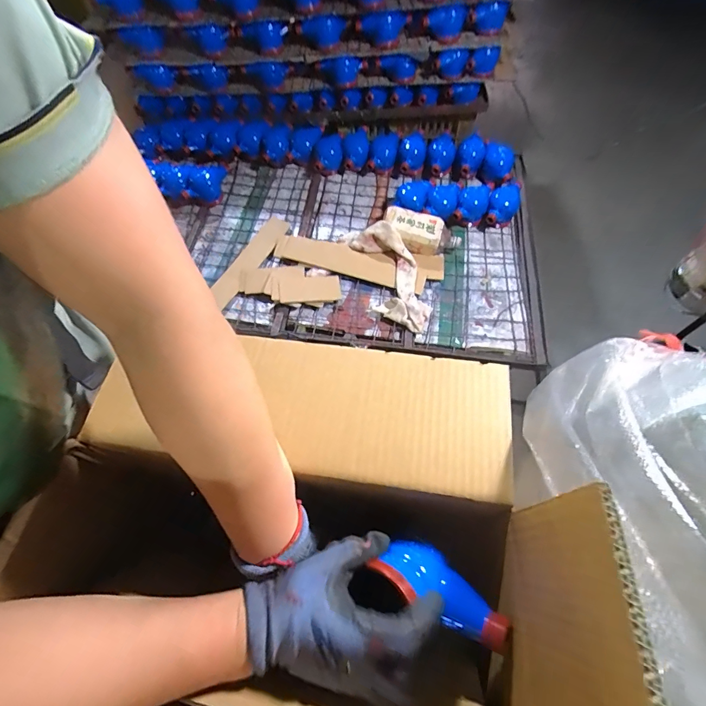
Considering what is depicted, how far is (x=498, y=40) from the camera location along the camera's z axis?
4.053ft

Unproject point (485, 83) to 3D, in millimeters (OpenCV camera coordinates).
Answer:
(480, -975, 1336)

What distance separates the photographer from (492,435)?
333 millimetres

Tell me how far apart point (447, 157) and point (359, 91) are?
42.9cm

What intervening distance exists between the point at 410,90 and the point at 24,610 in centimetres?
157.2

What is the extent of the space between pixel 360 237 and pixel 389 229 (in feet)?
0.27

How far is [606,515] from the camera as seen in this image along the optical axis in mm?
185

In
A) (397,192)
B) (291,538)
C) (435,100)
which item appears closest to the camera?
(291,538)

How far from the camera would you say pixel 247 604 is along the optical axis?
28.4 cm

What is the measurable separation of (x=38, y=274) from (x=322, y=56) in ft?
4.32

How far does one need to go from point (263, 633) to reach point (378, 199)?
1.10m

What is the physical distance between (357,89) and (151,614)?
149.1cm

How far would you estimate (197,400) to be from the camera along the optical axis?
22.9 cm

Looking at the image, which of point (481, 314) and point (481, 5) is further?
point (481, 5)

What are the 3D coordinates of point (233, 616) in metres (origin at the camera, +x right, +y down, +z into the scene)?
(-0.089, 0.198, 0.276)

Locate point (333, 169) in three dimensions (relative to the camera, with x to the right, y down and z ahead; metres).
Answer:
(-0.063, -0.587, 1.180)

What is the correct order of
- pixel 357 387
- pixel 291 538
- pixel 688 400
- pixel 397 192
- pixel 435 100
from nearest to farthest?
pixel 688 400 < pixel 291 538 < pixel 357 387 < pixel 397 192 < pixel 435 100

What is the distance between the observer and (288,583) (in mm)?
291

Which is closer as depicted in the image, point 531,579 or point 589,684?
point 589,684

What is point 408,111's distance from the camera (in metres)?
1.33

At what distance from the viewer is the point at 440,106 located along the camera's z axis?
1.33 m

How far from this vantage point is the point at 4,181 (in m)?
0.15

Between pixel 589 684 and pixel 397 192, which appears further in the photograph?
pixel 397 192
